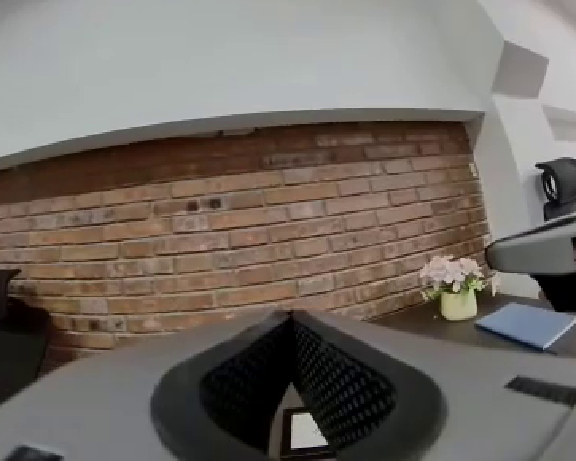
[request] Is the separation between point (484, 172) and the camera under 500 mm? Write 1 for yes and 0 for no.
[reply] 0
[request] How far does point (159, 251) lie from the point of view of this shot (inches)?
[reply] 27.8 in
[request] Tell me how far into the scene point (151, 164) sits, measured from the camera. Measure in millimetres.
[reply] 713 mm
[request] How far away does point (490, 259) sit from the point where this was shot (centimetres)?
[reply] 18.3 cm
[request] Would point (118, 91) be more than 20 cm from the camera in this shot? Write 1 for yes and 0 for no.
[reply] 1
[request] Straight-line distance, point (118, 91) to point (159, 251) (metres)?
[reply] 0.526 m
